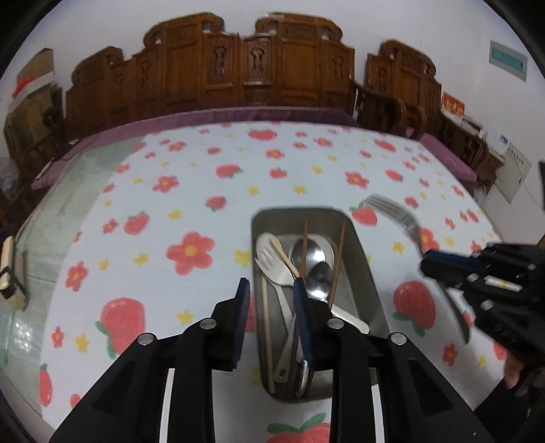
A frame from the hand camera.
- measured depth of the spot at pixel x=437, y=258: 127 millimetres
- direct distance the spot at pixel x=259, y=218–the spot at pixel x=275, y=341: 142 millimetres
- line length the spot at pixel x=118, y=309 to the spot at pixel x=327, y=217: 302 millimetres
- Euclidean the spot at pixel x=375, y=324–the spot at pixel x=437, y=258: 97 millimetres
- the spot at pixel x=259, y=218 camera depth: 249 millimetres
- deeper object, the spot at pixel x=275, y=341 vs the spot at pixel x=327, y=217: The spot at pixel x=327, y=217
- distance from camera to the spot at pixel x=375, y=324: 183 millimetres
